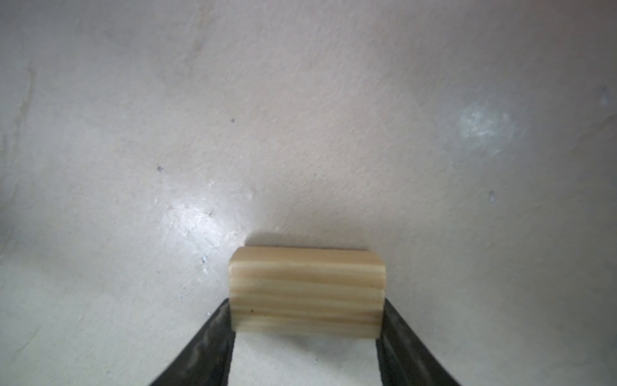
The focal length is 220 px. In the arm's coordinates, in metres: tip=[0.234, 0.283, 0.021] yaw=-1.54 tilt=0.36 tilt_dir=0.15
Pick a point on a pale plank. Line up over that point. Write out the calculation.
Pale plank: at (305, 287)
Going straight down, the gripper lands at: (302, 314)
Offset right in the picture ≈ 0.002 m
Offset up in the picture ≈ 0.017 m
Picture right, in the arm's axes = (cos(yaw), sin(yaw)) = (cos(-1.54), sin(-1.54)) = (0.031, -1.000)
Picture up, in the arm's axes = (-sin(yaw), cos(yaw)) = (1.000, 0.031)
Move = offset right × picture right + offset up × picture up = 0.002 × (0.031, -1.000) + 0.017 × (1.000, 0.031) = (0.017, -0.001) m
New position = tip + move = (0.234, 0.283) + (0.017, -0.001) = (0.251, 0.282) m
Distance to move = √(0.017² + (-0.001)²) = 0.017 m
Lined up before the move (within 0.02 m)? 0.017 < 0.02, so yes
